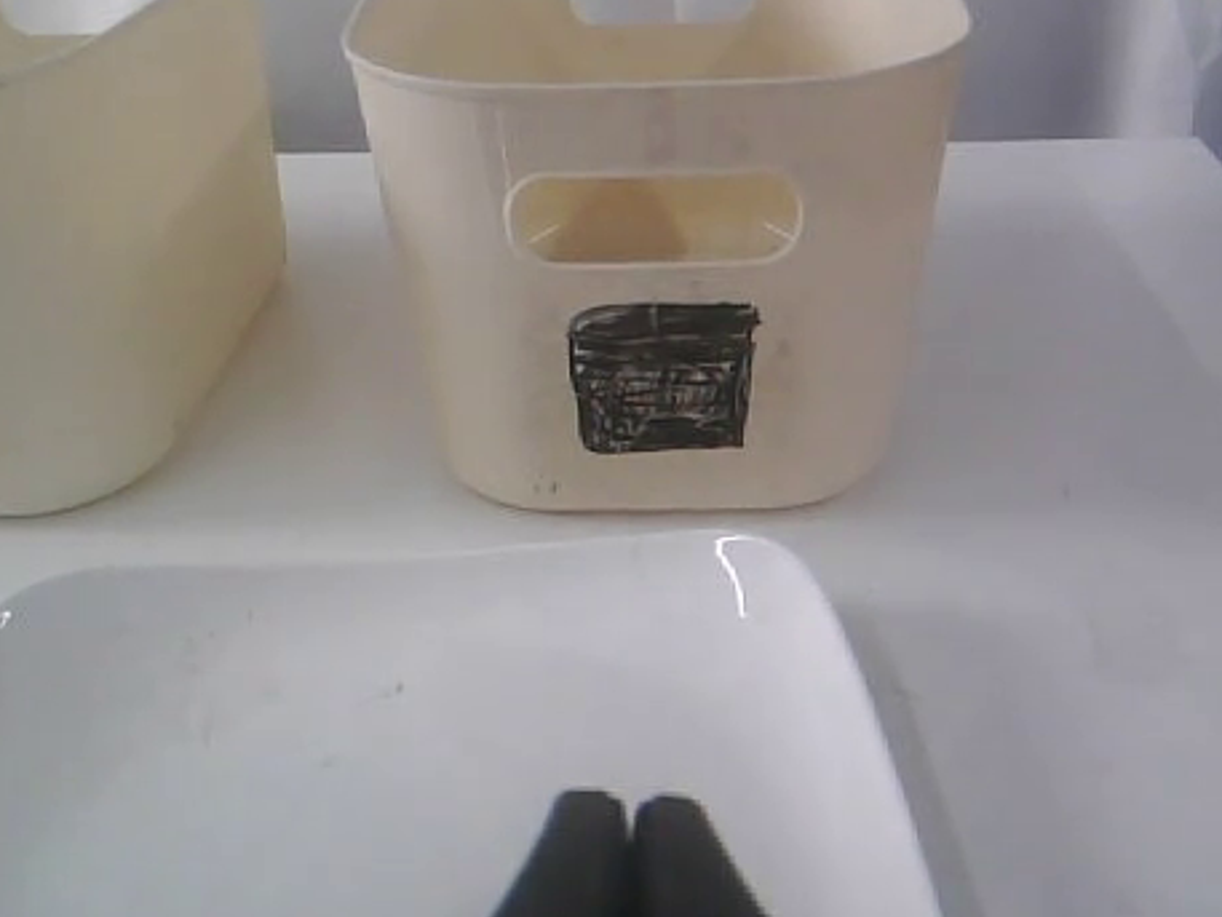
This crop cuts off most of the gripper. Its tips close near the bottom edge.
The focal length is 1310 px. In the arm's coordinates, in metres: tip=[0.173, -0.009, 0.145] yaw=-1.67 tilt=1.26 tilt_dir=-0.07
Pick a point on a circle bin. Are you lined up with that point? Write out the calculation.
Circle bin: pixel (661, 164)
Where the gripper would land if lowered vertically: below the picture
Gap right in the picture ≈ 0.007 m
Gap up in the picture ≈ 0.249 m
Picture right, in the arm's axes = (cos(yaw), sin(yaw)) = (cos(-1.67), sin(-1.67)) = (-0.099, -0.995)
Picture up, in the arm's axes = (-sin(yaw), cos(yaw)) = (0.995, -0.099)
Move = gap right × picture right + gap up × picture up = 0.007 × (-0.099, -0.995) + 0.249 × (0.995, -0.099) = (0.247, -0.032) m
Goal = tip + move = (0.173, -0.009) + (0.247, -0.032) = (0.420, -0.041) m
Length of the move = √(0.247² + (-0.032)²) = 0.249 m
Lined up (within 0.02 m)? 0.249 ≥ 0.02, so no
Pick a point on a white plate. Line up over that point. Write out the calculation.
White plate: pixel (204, 819)
Where the gripper would land if lowered vertically: below the picture
Gap right in the picture ≈ -0.118 m
Gap up in the picture ≈ 0.149 m
Picture right, in the arm's axes = (cos(yaw), sin(yaw)) = (cos(-1.67), sin(-1.67)) = (-0.099, -0.995)
Picture up, in the arm's axes = (-sin(yaw), cos(yaw)) = (0.995, -0.099)
Move = gap right × picture right + gap up × picture up = -0.118 × (-0.099, -0.995) + 0.149 × (0.995, -0.099) = (0.160, 0.103) m
Goal = tip + move = (0.173, -0.009) + (0.160, 0.103) = (0.333, 0.094) m
Length of the move = √(0.160² + 0.103²) = 0.190 m
Lined up before moving (within 0.02 m)? 0.190 ≥ 0.02, so no
